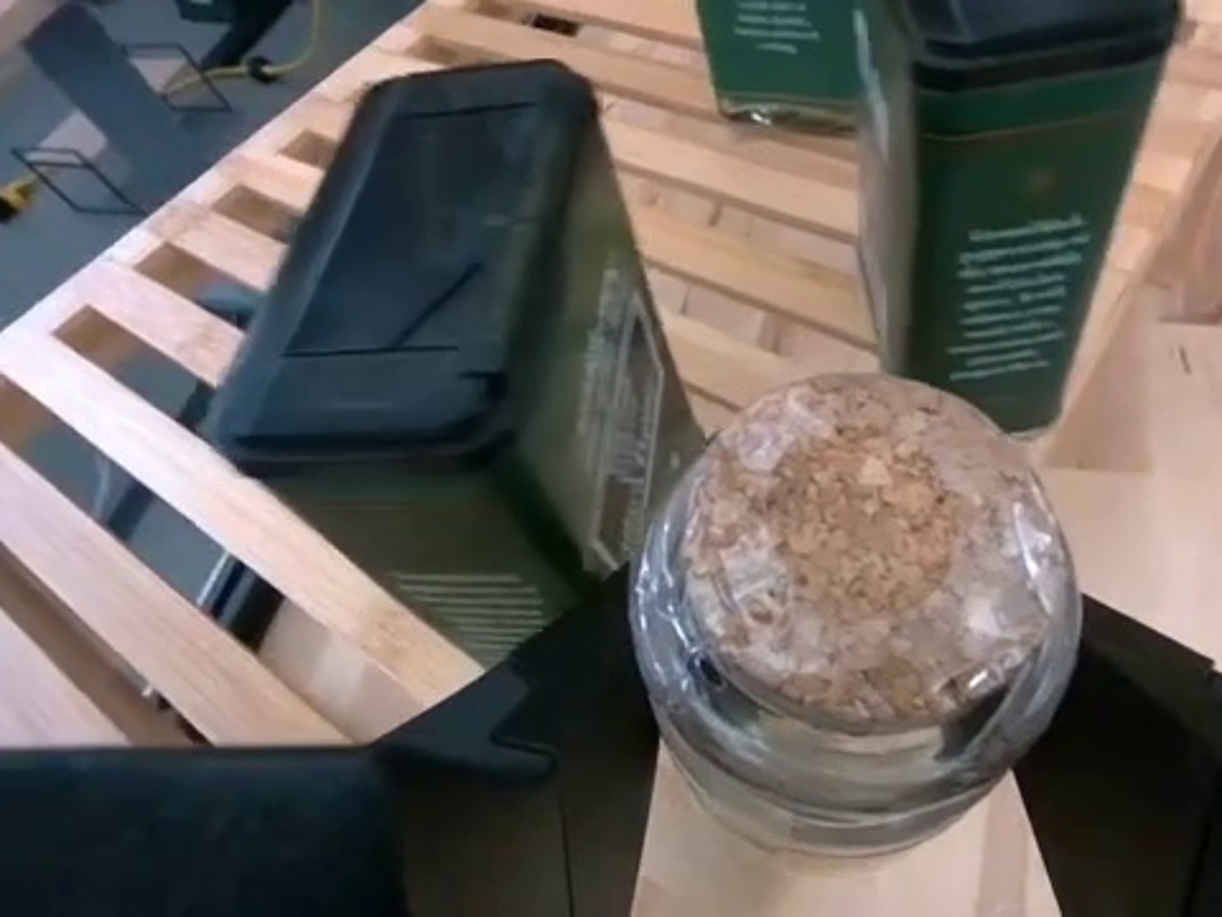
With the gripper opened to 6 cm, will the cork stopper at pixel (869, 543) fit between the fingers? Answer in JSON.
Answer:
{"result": true}
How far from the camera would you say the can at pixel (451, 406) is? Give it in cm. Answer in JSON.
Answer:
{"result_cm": 7.7}
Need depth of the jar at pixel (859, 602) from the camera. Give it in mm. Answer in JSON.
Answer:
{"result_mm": 69}
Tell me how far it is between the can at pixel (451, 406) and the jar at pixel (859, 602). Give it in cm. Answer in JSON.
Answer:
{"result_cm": 4.2}
